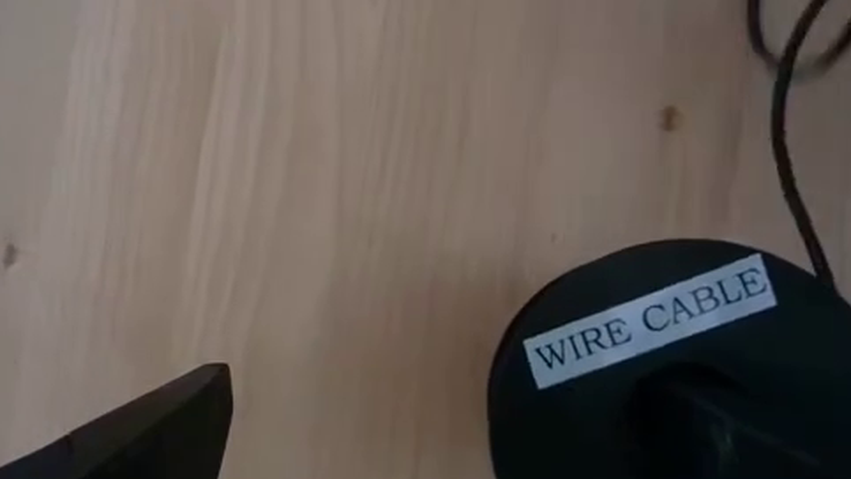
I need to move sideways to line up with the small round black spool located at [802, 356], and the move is 5.9 centimeters right.
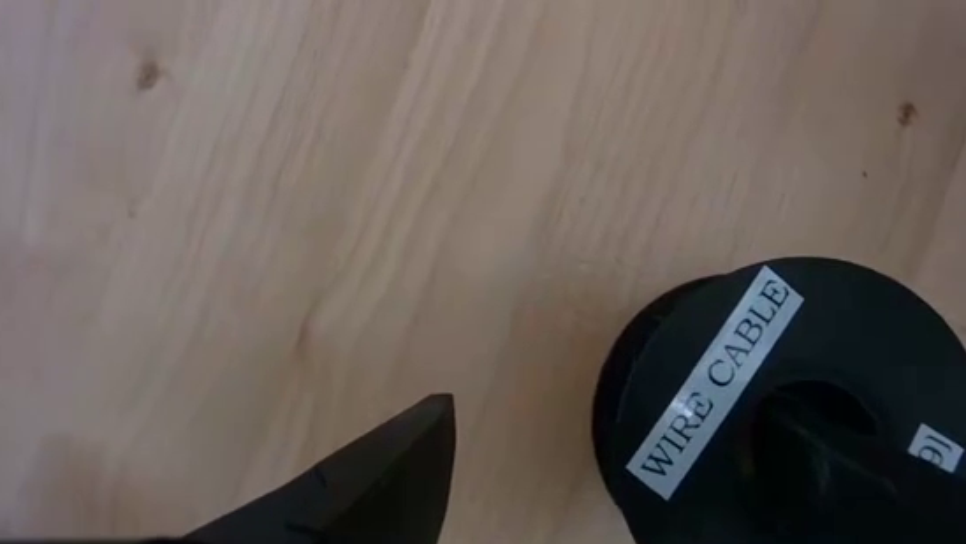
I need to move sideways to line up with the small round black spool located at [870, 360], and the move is 4.5 centimeters right.
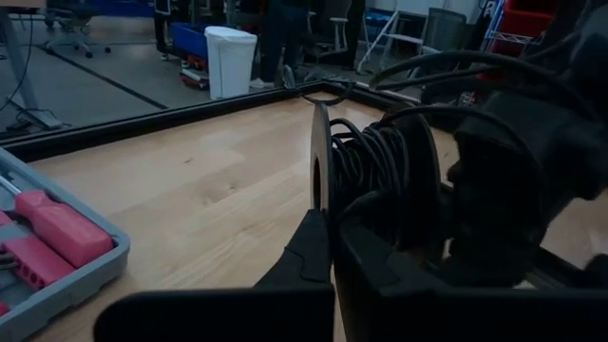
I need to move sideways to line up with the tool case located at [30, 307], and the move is 14.7 centimeters left.
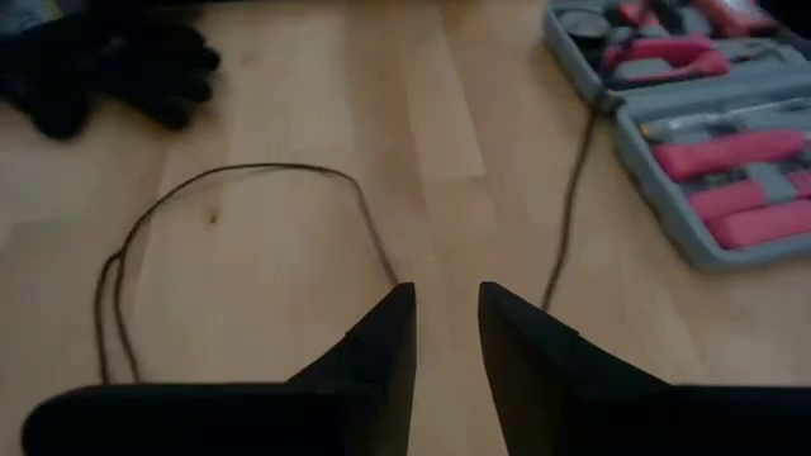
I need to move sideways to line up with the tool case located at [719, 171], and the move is 18.5 centimeters right.
